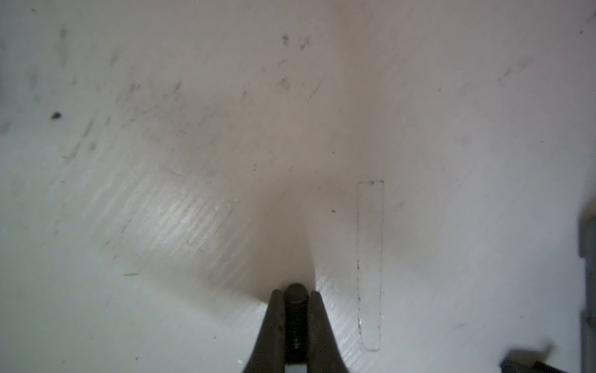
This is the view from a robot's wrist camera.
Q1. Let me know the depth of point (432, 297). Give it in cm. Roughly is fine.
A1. Close to 11 centimeters.

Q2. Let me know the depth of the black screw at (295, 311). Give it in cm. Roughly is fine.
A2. Close to 9 centimeters.

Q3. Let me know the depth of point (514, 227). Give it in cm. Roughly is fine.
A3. Close to 10 centimeters.

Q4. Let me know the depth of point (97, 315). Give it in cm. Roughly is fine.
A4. Close to 9 centimeters.

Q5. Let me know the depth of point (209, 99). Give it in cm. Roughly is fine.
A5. Close to 7 centimeters.

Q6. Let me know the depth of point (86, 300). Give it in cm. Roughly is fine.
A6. Close to 8 centimeters.

